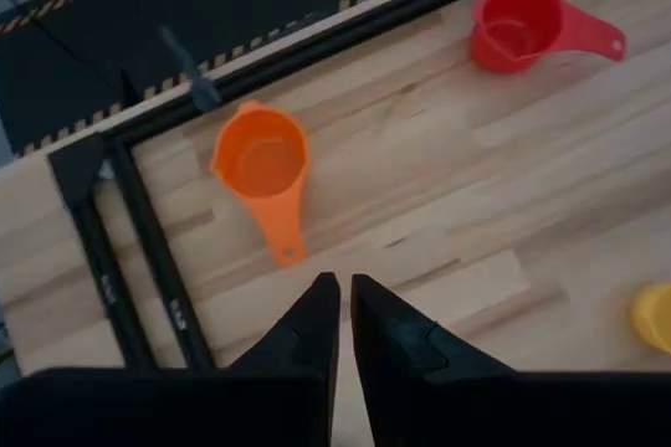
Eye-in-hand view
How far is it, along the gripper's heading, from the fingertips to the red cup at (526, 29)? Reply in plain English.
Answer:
The approach-axis offset between the TCP and the red cup at (526, 29) is 33.9cm.
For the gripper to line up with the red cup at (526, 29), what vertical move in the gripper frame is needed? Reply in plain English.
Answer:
In the end effector frame, the vertical misalignment between the approach axis and the red cup at (526, 29) is 10.5cm up.
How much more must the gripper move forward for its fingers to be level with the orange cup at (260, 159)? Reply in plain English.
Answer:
Counting only the direction the gripper points, the orange cup at (260, 159) is ahead of the jaw tips by 31.0cm.
